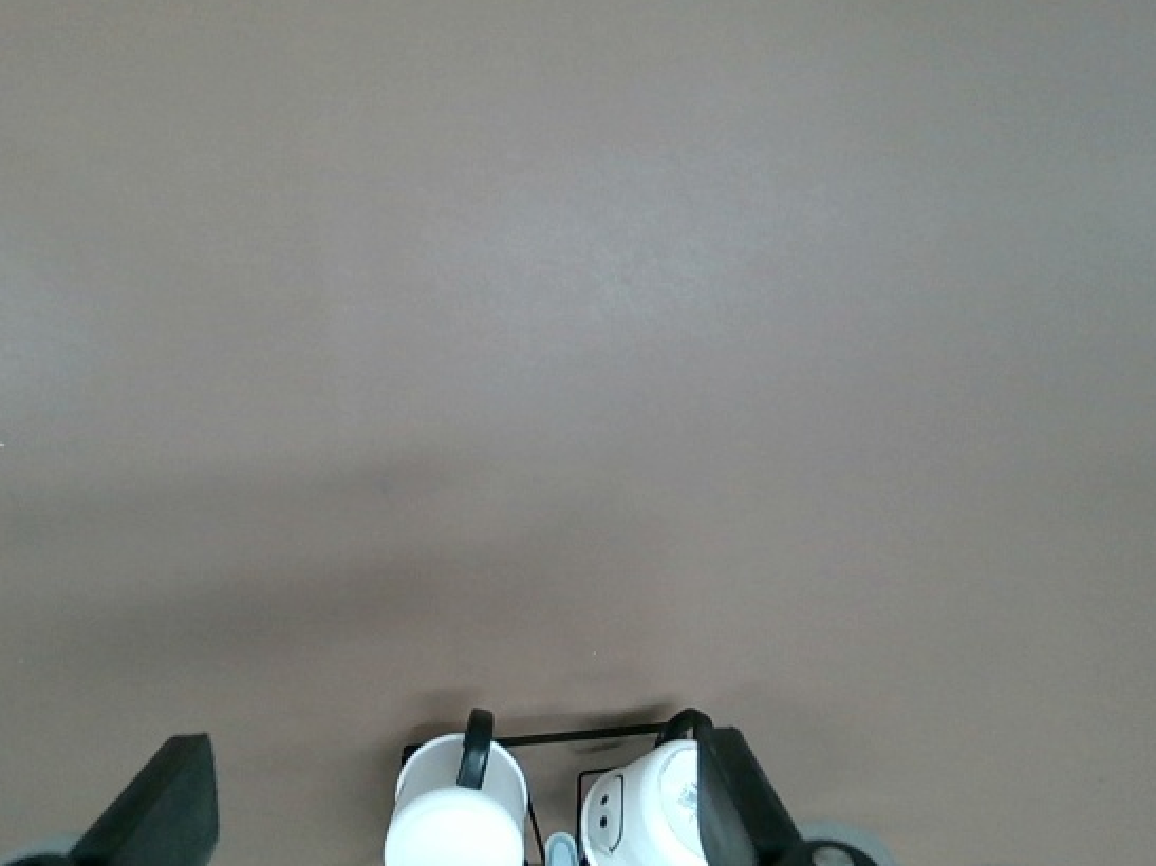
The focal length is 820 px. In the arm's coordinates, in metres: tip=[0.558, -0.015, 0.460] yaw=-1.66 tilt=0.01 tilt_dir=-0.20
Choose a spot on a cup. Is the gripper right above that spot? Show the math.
Cup: at (453, 839)
Going straight down, the gripper lands at: (491, 463)
Error right in the image ~ -0.025 m
Error up in the image ~ -0.213 m
Image right, in the arm's axes = (cos(yaw), sin(yaw)) = (cos(-1.66), sin(-1.66)) = (-0.089, -0.996)
Image up, in the arm's axes = (-sin(yaw), cos(yaw)) = (0.996, -0.089)
Move = error right * image right + error up * image up = -0.025 * (-0.089, -0.996) + (-0.213) * (0.996, -0.089) = (-0.210, 0.044) m
New position = tip + move = (0.558, -0.015) + (-0.210, 0.044) = (0.348, 0.029) m
Distance to move = sqrt((-0.210)**2 + 0.044**2) = 0.215 m
Lined up (within 0.02 m)? 0.215 >= 0.02, so no
